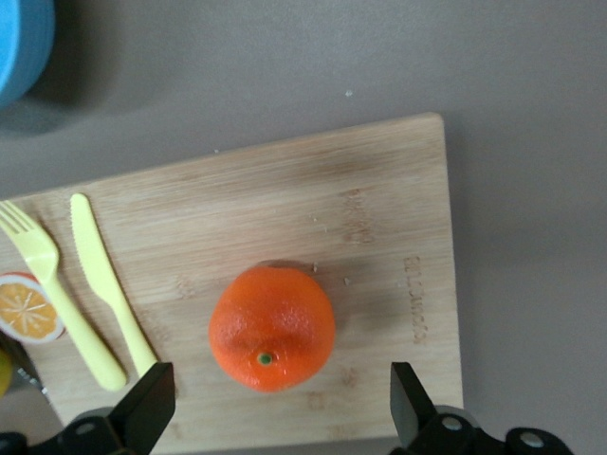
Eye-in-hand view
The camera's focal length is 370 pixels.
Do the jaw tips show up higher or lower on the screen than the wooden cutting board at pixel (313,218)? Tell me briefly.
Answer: In the photo, the jaw tips appear lower than the wooden cutting board at pixel (313,218).
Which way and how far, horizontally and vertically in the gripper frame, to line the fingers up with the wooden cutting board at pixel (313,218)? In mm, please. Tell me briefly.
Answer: Move 14 mm right and 64 mm up.
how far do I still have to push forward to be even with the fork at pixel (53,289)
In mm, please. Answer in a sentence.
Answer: The forward offset of the fork at pixel (53,289) from the gripper's fingertips along the gripper's pointing direction is 87 mm.
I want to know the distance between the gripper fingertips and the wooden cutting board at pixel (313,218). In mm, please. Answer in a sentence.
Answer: The wooden cutting board at pixel (313,218) sits 96 mm from the gripper's fingertips.
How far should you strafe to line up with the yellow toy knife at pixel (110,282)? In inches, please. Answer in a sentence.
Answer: The left/right displacement of the yellow toy knife at pixel (110,282) relative to the tool tip is 4.9 in left.
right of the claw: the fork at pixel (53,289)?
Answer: Nope.
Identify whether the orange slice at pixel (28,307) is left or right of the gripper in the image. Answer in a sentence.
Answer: The orange slice at pixel (28,307) is positioned to the gripper's left.
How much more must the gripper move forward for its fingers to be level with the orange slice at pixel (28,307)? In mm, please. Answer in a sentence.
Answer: Looking down the gripper's axis, the fingertips are behind the orange slice at pixel (28,307) by 98 mm.
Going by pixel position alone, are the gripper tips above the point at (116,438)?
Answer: Yep.
